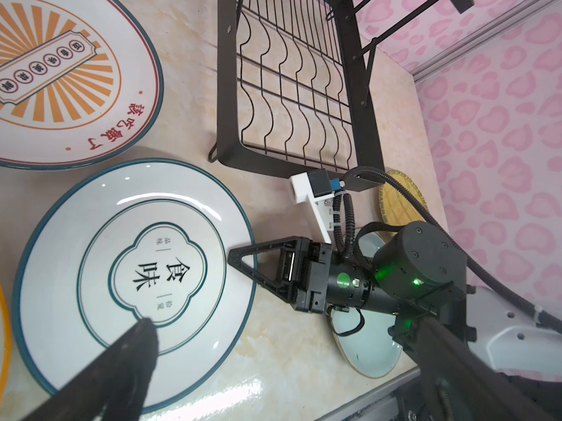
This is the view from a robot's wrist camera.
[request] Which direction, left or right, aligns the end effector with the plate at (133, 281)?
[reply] Left.
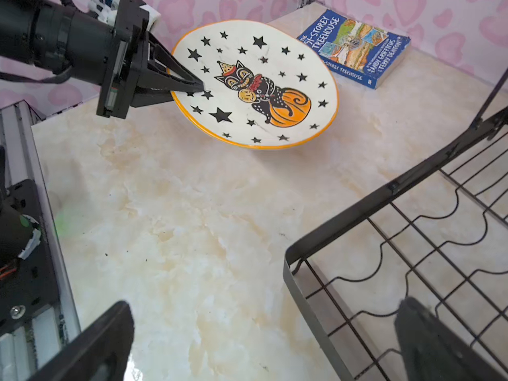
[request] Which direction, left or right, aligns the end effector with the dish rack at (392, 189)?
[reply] Right.
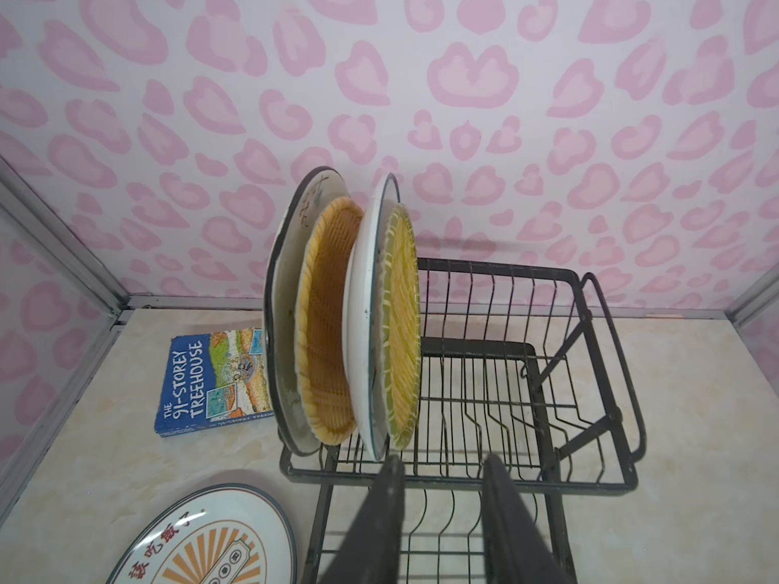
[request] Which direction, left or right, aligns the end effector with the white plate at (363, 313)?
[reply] Left.
